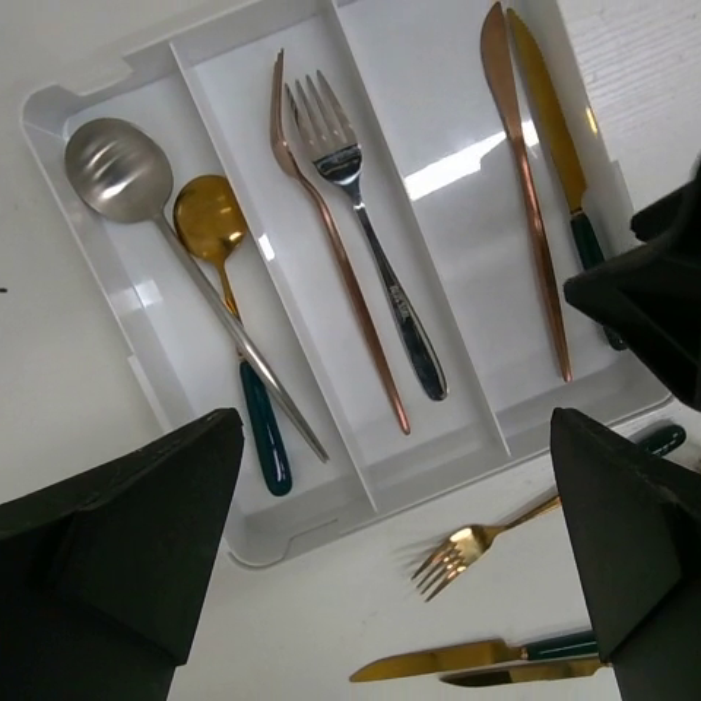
to line up with the gripper, the silver spoon located at (120,171) should go in the frame to the right.
Horizontally in the image, the gold spoon located at (211,225) is, relative to the silver fork located at (333,149), to the left.
Which way the dark green handle located at (269,444) moves to reach the silver spoon located at (120,171), left or right in the image: left.
Horizontal move in the image needed to bring the tray located at (402,64) to the gold spoon located at (211,225): left.
Toward the silver fork located at (333,149), the dark green handle located at (269,444) must move in the image in this vertical direction: up.
